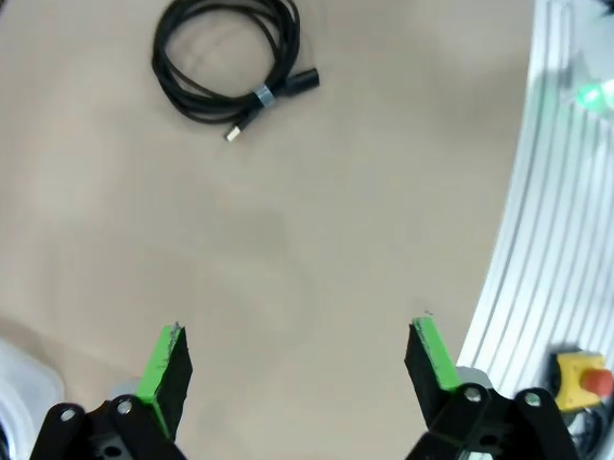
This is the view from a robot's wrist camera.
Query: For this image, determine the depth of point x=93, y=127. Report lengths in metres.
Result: 0.319 metres.
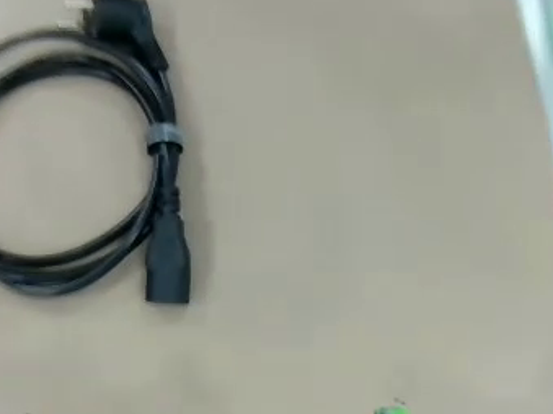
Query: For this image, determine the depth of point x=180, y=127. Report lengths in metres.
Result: 0.330 metres.
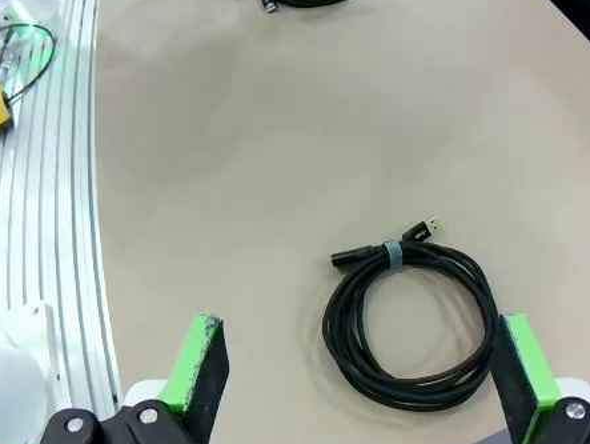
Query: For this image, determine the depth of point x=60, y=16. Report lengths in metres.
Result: 0.903 metres.
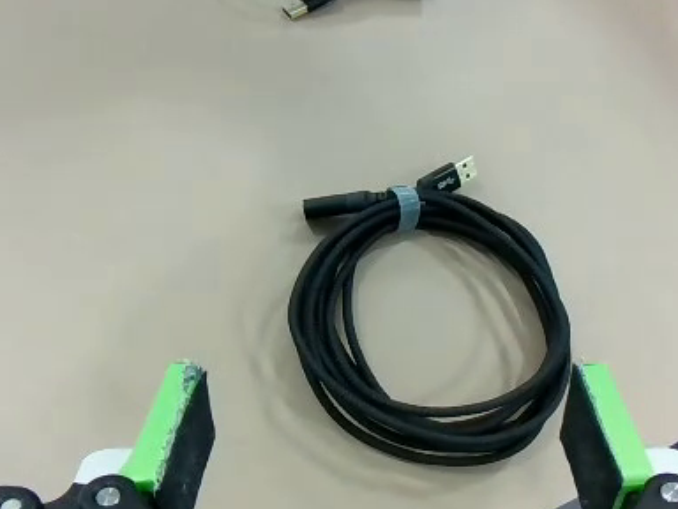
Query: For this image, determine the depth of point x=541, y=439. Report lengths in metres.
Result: 0.283 metres.
